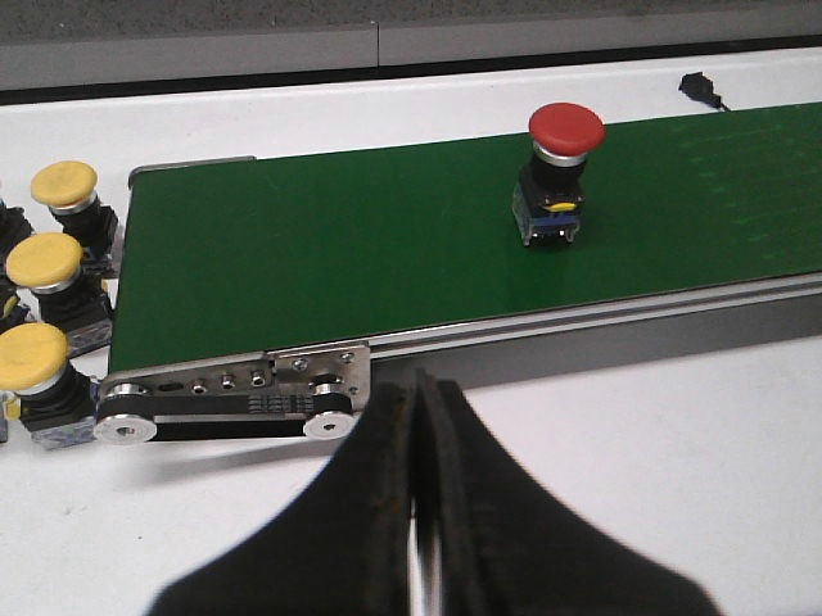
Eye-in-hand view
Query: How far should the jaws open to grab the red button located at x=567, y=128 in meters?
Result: The breadth of the red button located at x=567, y=128 is about 0.036 meters.
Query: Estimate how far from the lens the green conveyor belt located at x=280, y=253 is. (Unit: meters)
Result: In this image, the depth of the green conveyor belt located at x=280, y=253 is roughly 0.361 meters.
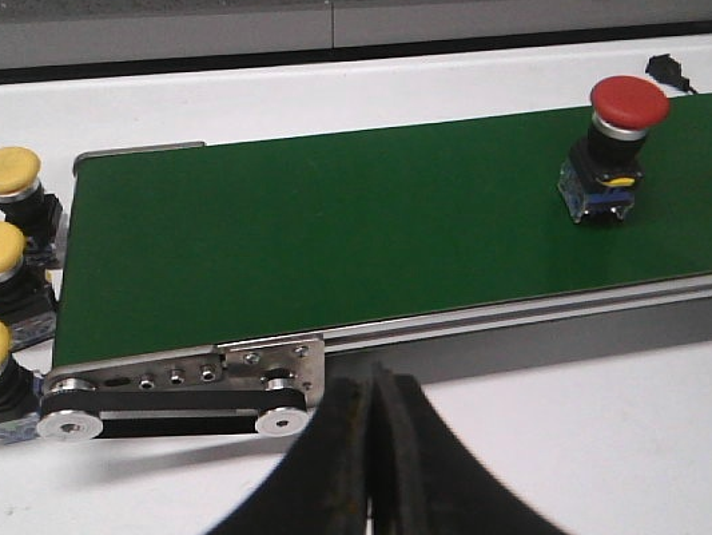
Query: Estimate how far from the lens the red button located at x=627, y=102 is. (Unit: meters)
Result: In this image, the depth of the red button located at x=627, y=102 is roughly 0.321 meters.
